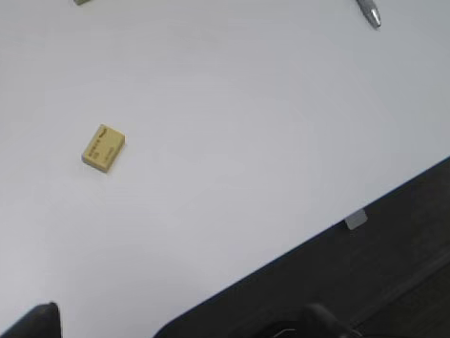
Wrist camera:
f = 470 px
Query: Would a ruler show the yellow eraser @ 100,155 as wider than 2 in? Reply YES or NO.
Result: NO.
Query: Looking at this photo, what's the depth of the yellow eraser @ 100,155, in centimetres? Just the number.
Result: 32.7
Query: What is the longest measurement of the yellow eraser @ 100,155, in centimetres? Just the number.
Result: 3.0
